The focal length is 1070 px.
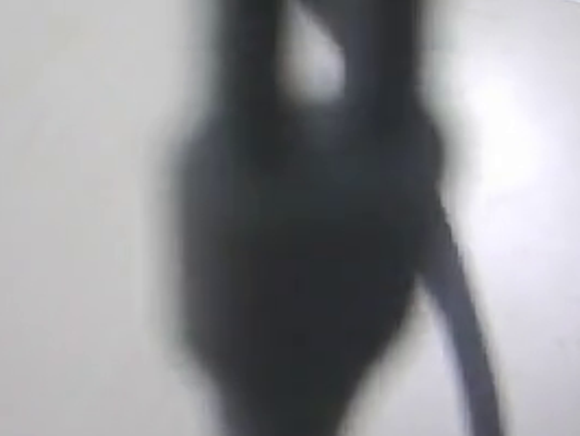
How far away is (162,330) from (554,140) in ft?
1.026

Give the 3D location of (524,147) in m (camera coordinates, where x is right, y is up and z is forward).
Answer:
(0.155, 0.047, 0.728)

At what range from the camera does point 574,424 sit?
547 mm

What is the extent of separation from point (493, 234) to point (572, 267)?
50 mm

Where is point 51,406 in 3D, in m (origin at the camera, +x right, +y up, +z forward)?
(-0.121, -0.096, 0.536)

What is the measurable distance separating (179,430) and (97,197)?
193 mm

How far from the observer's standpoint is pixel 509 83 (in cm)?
78.8

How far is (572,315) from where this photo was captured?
0.608 meters

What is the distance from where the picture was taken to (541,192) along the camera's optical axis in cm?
69.2

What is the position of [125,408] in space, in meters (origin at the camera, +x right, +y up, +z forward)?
(-0.084, -0.097, 0.538)

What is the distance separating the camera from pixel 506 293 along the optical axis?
61.8 cm

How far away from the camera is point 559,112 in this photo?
0.762 metres

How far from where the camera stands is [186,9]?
84.9 centimetres

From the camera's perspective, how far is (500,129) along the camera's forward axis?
0.742 meters

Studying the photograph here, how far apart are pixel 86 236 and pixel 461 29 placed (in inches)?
14.25

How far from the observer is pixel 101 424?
53.0 cm
